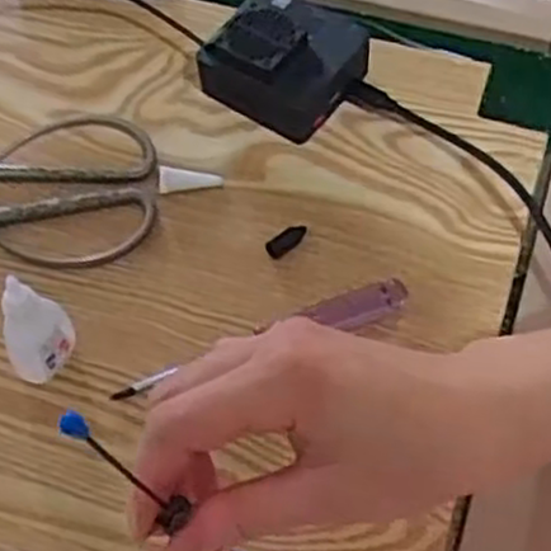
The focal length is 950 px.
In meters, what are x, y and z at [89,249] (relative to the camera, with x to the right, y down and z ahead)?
(-0.100, -0.014, 0.513)

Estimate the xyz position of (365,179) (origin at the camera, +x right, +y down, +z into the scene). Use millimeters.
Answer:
(50, -54, 530)

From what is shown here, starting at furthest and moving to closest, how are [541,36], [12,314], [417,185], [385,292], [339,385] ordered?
[541,36] > [417,185] > [385,292] > [12,314] > [339,385]

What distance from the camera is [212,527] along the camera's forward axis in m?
0.30

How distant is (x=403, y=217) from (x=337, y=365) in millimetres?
234

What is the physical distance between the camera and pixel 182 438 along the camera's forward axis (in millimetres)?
294

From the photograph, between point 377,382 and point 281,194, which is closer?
point 377,382

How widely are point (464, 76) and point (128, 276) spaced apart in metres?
0.23

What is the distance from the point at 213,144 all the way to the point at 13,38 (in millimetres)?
156

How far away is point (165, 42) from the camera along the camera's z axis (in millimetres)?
584

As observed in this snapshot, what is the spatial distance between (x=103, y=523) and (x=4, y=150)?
0.770 feet

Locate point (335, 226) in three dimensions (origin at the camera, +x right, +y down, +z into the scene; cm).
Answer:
(3.3, -2.7, 51.5)

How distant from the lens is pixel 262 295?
49.5 cm

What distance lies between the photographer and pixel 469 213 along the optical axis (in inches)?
20.26

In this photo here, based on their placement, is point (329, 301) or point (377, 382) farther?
point (329, 301)

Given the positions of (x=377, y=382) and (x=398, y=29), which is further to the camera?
(x=398, y=29)

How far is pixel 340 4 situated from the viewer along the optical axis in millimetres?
607

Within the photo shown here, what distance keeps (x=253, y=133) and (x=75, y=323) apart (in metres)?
0.15

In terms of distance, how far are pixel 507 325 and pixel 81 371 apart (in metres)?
0.23

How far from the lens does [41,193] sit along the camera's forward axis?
531mm

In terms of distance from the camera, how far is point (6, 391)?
0.47 m

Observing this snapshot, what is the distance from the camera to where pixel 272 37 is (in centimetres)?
52.5

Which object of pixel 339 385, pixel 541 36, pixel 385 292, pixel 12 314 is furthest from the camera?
pixel 541 36
